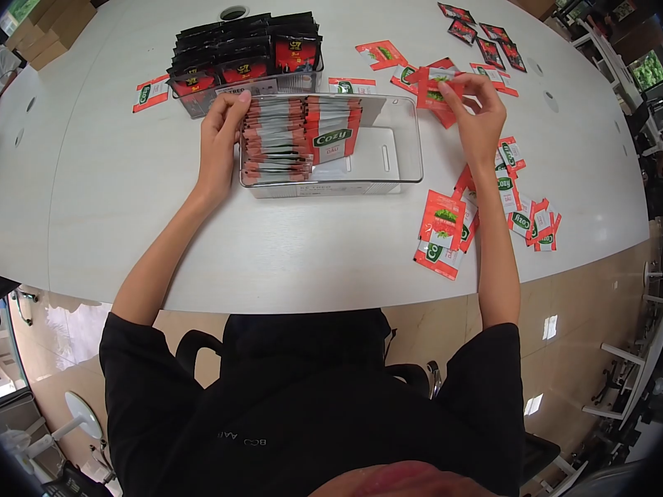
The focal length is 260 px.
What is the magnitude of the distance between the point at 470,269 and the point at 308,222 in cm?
25.3

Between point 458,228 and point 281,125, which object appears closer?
point 281,125

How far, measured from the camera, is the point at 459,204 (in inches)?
13.52

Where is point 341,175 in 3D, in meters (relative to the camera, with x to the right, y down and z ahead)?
(0.014, -0.098, 0.334)

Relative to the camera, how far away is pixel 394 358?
42.86 inches

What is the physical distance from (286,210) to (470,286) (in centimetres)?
29.6

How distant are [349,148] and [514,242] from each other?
335 millimetres

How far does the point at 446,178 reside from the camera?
0.354 meters

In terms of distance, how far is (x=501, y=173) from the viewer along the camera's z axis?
0.356 m

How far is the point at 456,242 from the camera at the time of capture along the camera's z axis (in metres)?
0.341

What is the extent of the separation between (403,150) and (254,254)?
0.254 meters

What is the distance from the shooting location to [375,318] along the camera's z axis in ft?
2.014

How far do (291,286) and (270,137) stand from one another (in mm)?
182

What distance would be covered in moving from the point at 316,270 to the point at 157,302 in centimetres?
22.3

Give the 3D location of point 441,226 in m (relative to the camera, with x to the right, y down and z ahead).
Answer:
(0.157, -0.029, 0.340)

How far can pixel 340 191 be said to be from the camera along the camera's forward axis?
0.985 feet

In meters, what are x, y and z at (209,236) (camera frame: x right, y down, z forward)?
(-0.159, -0.013, 0.307)

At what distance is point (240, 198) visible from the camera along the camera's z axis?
1.030 ft

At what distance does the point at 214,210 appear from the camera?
301 millimetres

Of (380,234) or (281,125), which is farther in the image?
(380,234)
